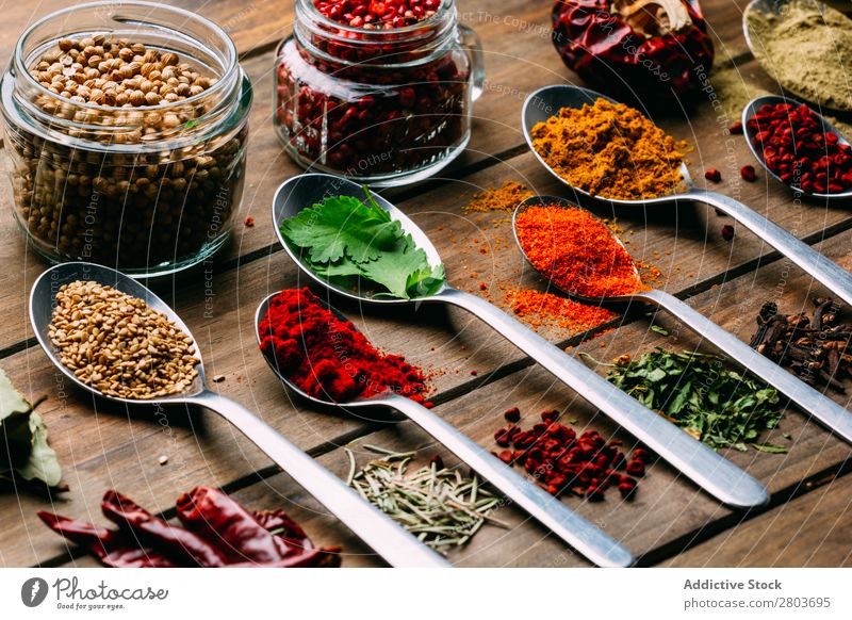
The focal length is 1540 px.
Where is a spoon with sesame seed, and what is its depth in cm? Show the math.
Pixel: (228, 409)
Edge pixels: (39, 278), (445, 566)
Size in the image = √((445 - 39)² + (566 - 278)²) = 498 px
Real size ≈ 13.4 cm
Distance from the camera = focal length × real size / size in the image = 1540 × 13.4 / 498 = 41.4 cm
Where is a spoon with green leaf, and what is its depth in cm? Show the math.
Pixel: (422, 280)
Edge pixels: (277, 191), (767, 498)
Size in the image = √((767 - 277)² + (498 - 191)²) = 578 px
Real size ≈ 17.9 cm
Distance from the camera = focal length × real size / size in the image = 1540 × 17.9 / 578 = 47.7 cm
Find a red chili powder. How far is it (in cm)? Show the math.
Pixel: (330, 352)
Edge pixels: (264, 317), (422, 401)
Size in the image = √((422 - 264)² + (401 - 317)²) = 179 px
Real size ≈ 5.1 cm
Distance from the camera = focal length × real size / size in the image = 1540 × 5.1 / 179 = 43.9 cm
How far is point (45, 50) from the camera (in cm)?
47.7
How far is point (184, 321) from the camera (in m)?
0.469
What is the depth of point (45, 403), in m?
0.438
